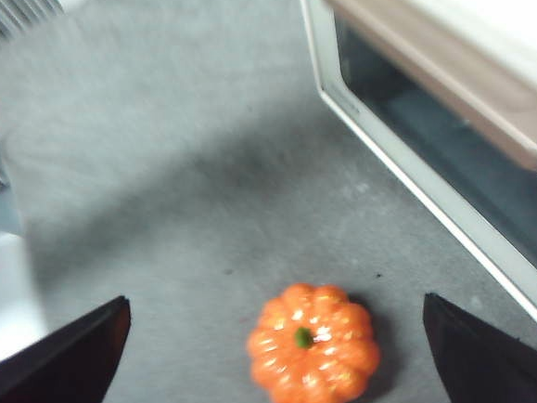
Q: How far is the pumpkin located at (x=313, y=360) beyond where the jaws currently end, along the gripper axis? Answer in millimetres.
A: 99
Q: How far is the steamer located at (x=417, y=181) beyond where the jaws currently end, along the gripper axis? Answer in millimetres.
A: 194
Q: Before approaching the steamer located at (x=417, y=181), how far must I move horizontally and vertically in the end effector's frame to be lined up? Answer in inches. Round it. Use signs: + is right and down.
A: [+4, +1]
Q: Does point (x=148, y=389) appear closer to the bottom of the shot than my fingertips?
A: yes
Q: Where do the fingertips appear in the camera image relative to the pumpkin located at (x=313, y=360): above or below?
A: above
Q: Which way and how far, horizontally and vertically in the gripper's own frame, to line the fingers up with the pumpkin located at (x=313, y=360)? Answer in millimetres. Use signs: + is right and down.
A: [+22, +106]
